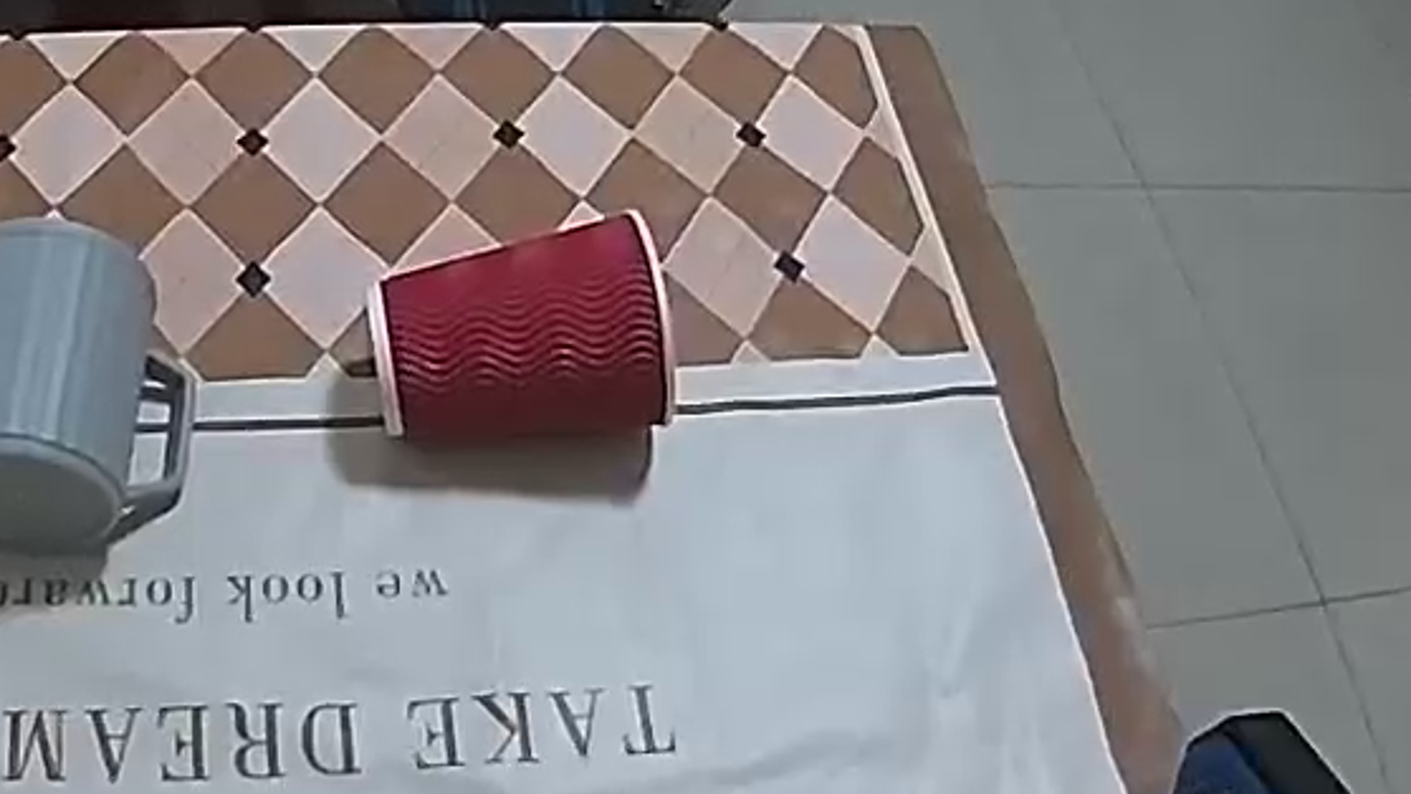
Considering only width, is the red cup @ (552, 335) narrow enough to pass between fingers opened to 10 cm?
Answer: yes
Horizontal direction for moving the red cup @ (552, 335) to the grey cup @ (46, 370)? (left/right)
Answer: left
